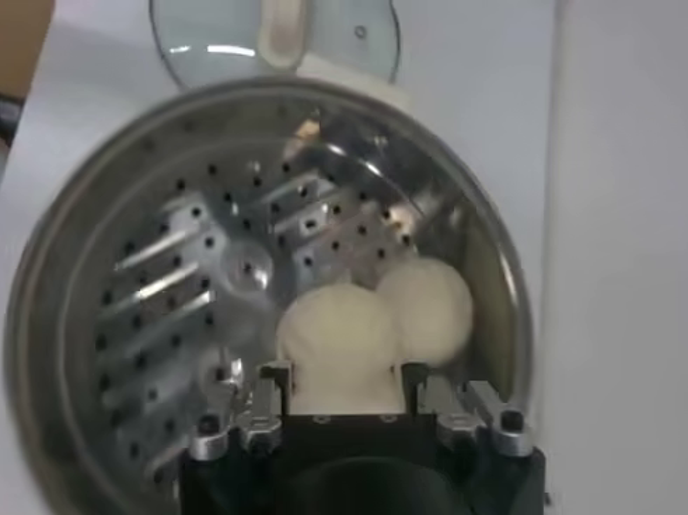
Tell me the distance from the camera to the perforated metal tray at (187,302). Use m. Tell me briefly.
Depth: 0.300 meters.

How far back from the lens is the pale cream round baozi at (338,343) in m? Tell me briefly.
Around 0.231 meters.

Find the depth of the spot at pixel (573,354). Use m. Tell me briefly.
Around 0.501 meters.

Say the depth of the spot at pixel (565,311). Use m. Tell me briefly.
The depth is 0.511 meters.

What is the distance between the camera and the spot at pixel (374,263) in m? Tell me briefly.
Approximately 0.345 meters.

